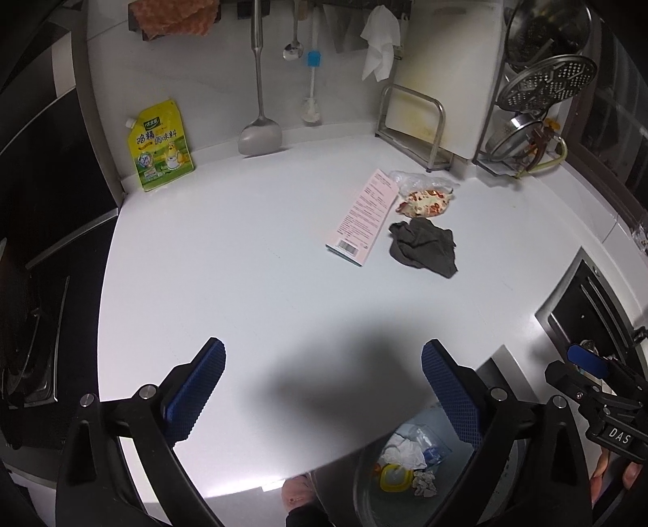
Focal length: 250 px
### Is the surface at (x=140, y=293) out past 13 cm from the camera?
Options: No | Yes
Yes

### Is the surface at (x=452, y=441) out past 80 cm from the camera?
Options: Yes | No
No

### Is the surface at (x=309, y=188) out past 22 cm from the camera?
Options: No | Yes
Yes

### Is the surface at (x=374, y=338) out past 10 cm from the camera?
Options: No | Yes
Yes

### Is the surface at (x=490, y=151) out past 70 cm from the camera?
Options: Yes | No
No

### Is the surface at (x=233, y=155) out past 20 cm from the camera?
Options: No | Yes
Yes

